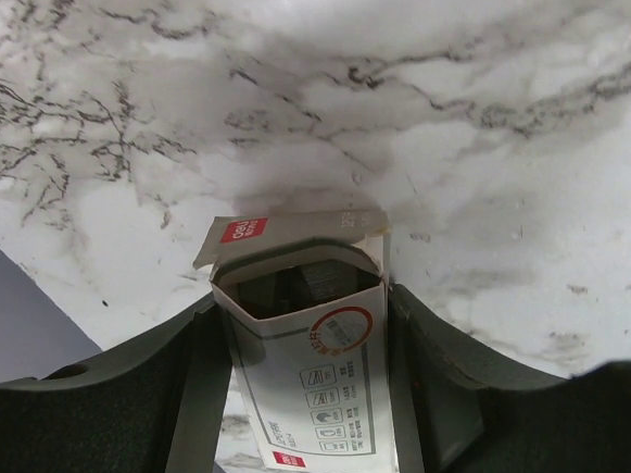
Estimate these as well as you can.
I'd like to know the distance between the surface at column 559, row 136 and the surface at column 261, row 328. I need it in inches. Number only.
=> 3.7
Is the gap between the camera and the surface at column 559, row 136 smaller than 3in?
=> No
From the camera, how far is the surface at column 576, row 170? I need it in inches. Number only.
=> 4.4
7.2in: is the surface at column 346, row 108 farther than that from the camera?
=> No
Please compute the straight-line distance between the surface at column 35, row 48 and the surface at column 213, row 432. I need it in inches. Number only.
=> 4.8
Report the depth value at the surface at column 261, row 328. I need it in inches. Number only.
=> 4.7
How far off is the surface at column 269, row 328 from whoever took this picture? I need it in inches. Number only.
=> 4.6
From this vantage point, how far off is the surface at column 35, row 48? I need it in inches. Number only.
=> 5.1
